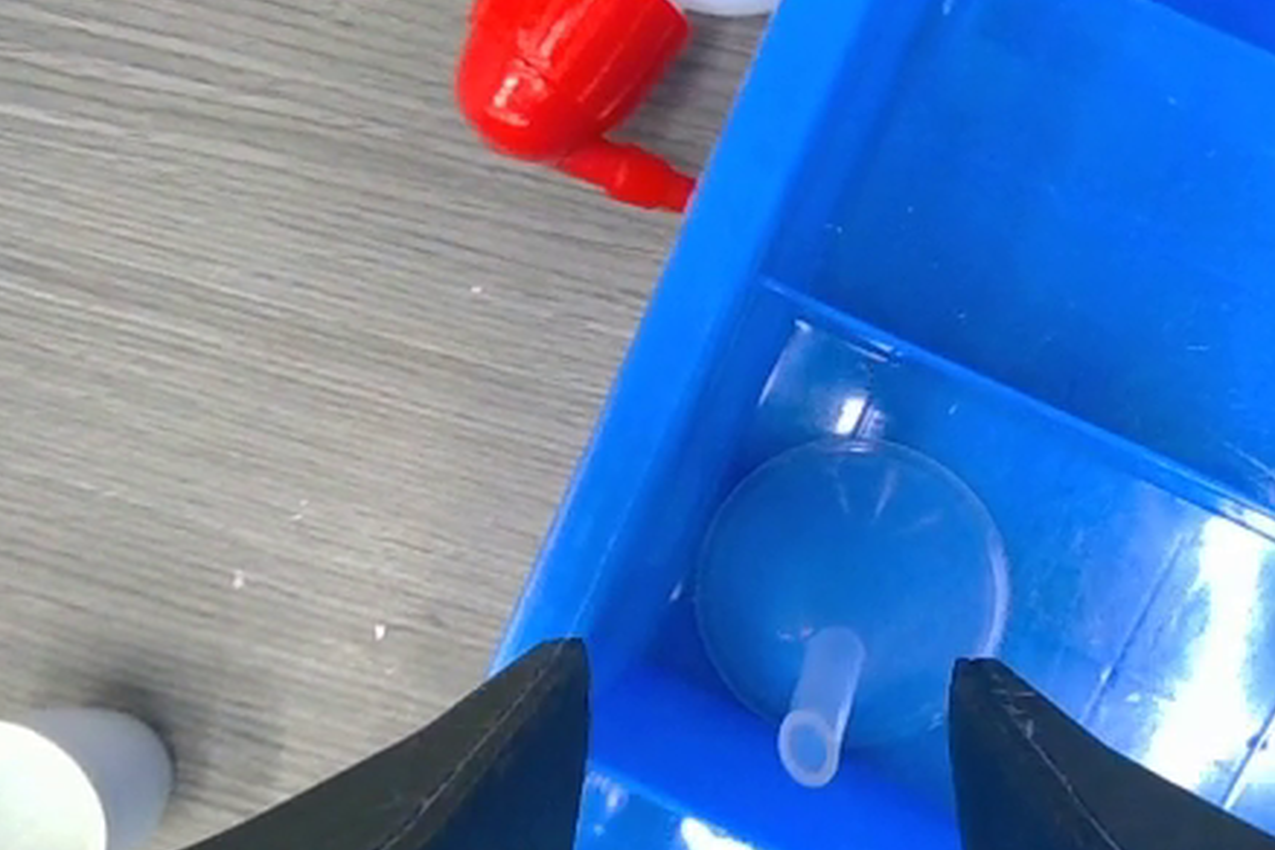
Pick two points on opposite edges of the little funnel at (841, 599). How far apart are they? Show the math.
Physical size ≈ 6.5 cm
Opposite edges: (726, 680), (982, 502)
Size in pixels = √((982 − 726)² + (680 − 502)²) = 312 px
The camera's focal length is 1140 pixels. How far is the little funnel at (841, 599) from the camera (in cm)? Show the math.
Distance from the camera = focal length × physical size ÷ size in pixels = 1140 × 6.5 ÷ 312 = 23.8 cm
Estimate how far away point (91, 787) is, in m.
0.227
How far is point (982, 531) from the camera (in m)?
0.231
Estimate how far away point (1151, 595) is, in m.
0.231
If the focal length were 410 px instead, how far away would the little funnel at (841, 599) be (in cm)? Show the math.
Distance from the camera = focal length × physical size ÷ size in pixels = 410 × 6.5 ÷ 312 = 8.5 cm
